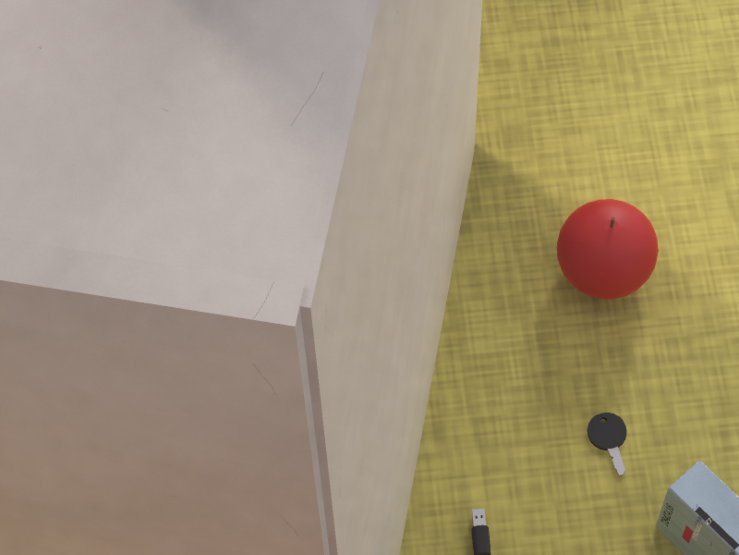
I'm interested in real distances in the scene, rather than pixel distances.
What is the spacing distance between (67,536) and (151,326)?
241 millimetres

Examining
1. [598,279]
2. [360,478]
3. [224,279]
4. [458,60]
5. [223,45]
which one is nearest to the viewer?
[224,279]

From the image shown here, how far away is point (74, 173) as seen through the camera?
2.001 ft

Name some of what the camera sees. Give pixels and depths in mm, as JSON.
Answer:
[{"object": "key", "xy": [609, 437], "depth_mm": 1225}]

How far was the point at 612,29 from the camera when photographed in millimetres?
1382

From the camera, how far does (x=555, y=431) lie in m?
1.231

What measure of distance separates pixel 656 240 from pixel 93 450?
619mm

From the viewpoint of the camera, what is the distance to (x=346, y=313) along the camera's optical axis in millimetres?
687

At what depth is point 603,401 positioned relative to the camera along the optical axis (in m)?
1.240

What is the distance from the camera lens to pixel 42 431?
2.311 feet

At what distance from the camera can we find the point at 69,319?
60.8 cm

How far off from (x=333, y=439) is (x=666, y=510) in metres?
0.506

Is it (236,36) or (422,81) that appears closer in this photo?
(236,36)

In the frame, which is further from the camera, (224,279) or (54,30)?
(54,30)

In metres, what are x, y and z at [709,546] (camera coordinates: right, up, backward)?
(0.211, -0.166, -1.142)

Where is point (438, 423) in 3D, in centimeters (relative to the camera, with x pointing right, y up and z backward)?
(4.6, -9.8, -123.5)

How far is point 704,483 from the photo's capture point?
113.7cm

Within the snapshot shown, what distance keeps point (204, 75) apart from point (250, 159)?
38mm
